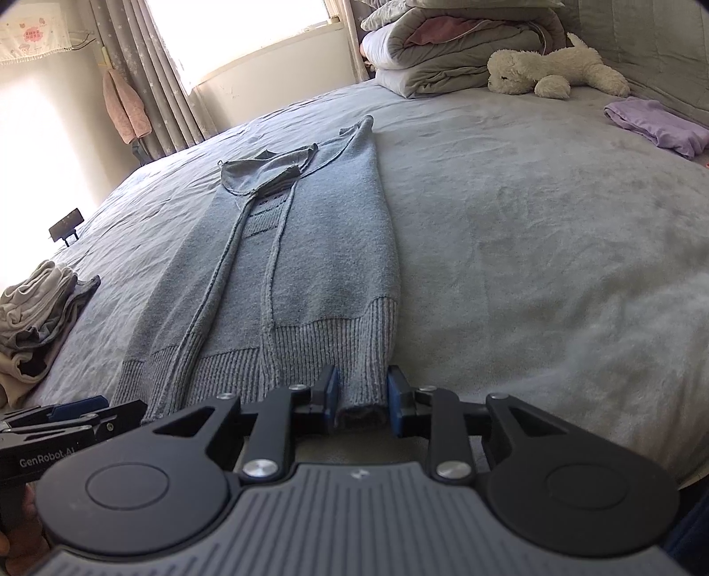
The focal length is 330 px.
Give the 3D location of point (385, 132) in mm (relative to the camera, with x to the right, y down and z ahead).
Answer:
(48, -276, 516)

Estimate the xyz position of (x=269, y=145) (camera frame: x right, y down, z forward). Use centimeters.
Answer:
(-21.2, -35.9, 72.1)

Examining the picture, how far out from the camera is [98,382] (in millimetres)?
227

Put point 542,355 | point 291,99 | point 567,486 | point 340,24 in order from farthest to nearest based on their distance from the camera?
point 291,99 > point 340,24 > point 542,355 > point 567,486

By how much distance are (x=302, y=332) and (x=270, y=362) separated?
28mm

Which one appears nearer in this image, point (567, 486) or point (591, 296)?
point (567, 486)

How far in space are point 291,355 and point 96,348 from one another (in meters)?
0.266

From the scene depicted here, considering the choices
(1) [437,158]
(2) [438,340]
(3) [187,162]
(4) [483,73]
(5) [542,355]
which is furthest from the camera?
(3) [187,162]

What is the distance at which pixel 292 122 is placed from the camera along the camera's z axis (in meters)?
0.938

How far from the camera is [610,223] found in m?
0.194

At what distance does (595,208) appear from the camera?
0.213m

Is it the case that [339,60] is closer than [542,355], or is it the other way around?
[542,355]

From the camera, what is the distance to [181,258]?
32.7 centimetres

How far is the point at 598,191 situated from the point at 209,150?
127.3cm

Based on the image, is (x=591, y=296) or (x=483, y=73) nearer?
(x=591, y=296)

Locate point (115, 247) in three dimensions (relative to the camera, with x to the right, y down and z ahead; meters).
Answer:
(-0.505, -0.097, 0.547)

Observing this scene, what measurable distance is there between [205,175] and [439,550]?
83.8cm

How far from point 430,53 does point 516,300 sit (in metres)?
0.779

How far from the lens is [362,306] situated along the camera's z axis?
19.4cm

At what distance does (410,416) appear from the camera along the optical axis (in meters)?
0.090

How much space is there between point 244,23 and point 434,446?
9.898 feet

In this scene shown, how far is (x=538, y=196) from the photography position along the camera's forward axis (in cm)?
24.8

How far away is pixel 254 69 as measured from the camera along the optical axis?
2.094m
